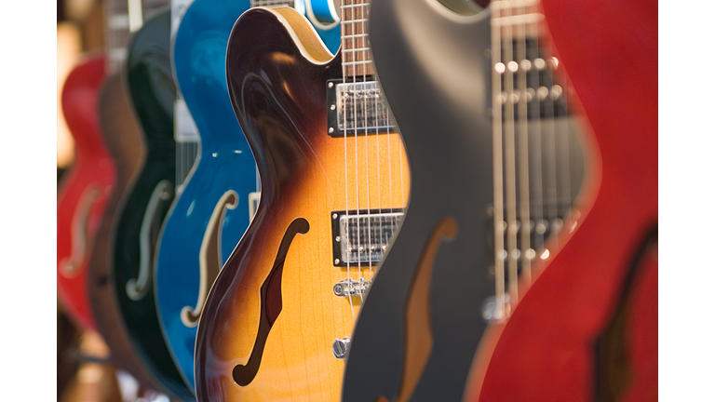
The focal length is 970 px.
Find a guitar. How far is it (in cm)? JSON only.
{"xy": [81, 188], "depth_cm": 157.2}
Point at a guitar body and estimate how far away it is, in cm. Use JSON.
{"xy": [101, 249], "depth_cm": 156.4}
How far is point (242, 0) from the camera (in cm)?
148.1
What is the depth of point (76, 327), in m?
1.578
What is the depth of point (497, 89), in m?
1.241
